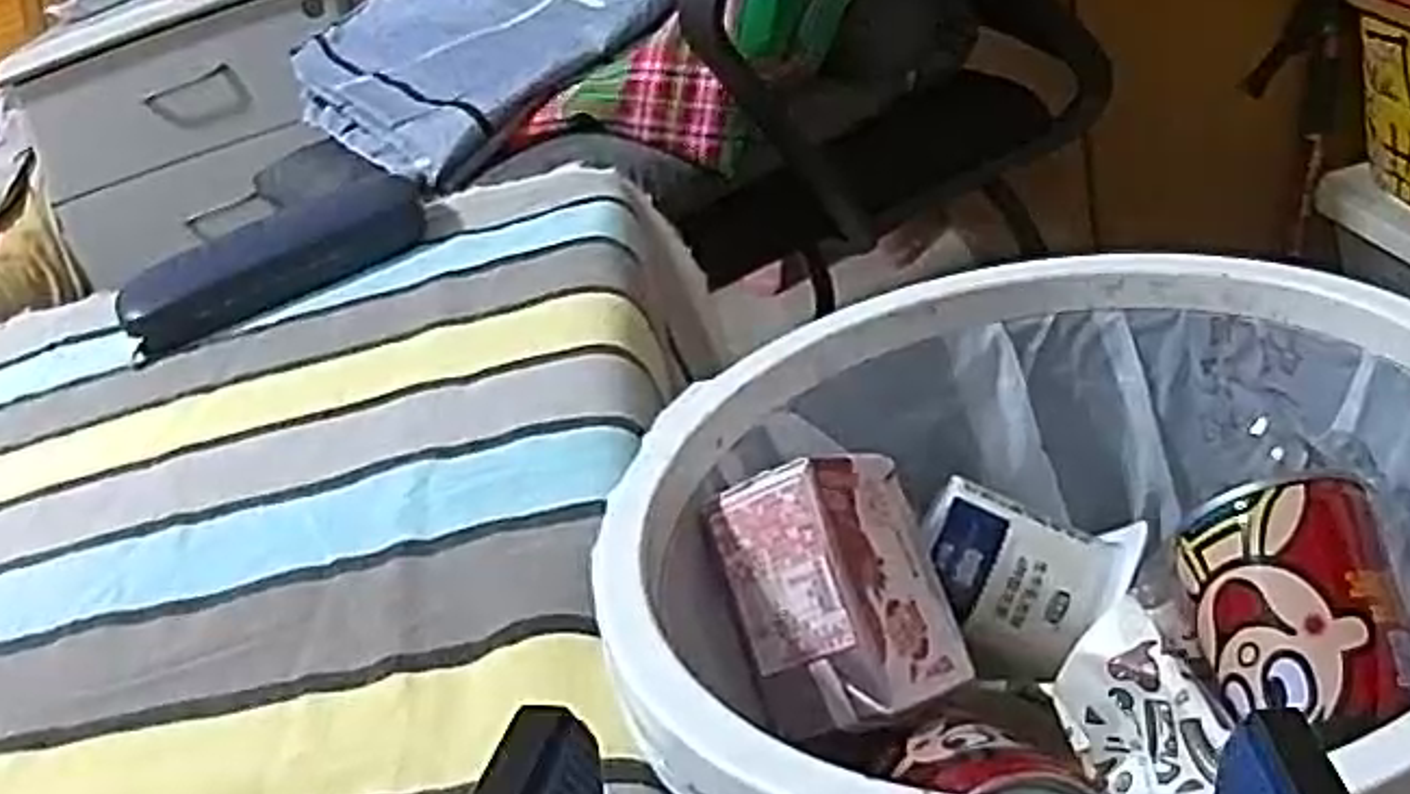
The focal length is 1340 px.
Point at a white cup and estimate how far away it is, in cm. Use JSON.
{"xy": [1027, 580], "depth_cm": 38.5}
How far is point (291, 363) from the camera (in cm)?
47.1
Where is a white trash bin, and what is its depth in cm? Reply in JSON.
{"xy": [712, 710], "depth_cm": 25.6}
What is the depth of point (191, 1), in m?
1.142
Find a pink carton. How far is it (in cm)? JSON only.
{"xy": [821, 591], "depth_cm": 33.0}
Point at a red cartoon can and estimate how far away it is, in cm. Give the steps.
Location: (1298, 612)
Opposite edges: (1186, 641), (1396, 585)
Size in pixels = √((1396 − 1186)² + (641 − 585)²) = 217 px
True size ≈ 5.0 cm
Depth = focal length × true size / size in pixels = 1340 × 5.0 / 217 = 30.9 cm
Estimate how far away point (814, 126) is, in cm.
84.4
